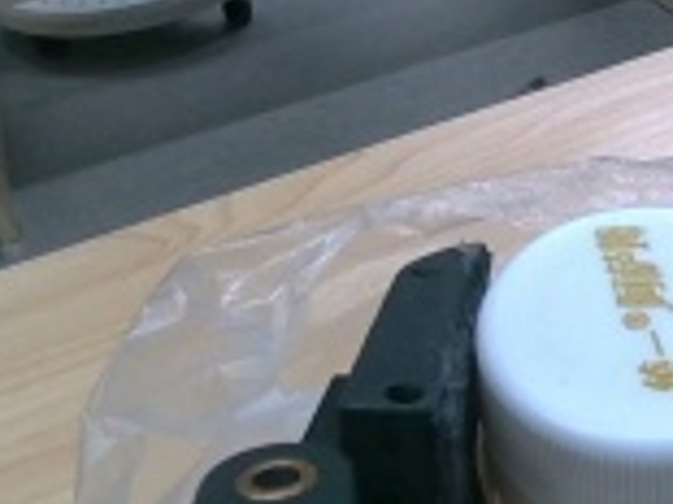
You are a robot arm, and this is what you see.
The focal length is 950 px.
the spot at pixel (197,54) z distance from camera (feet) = 6.0
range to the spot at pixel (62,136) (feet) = 5.5
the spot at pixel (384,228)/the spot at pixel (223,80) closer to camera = spot at pixel (384,228)
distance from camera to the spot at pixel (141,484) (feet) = 0.6
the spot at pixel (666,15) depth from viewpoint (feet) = 5.4
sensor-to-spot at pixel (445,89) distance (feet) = 5.2
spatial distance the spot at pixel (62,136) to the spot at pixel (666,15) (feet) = 3.5
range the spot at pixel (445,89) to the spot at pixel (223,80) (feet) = 1.3
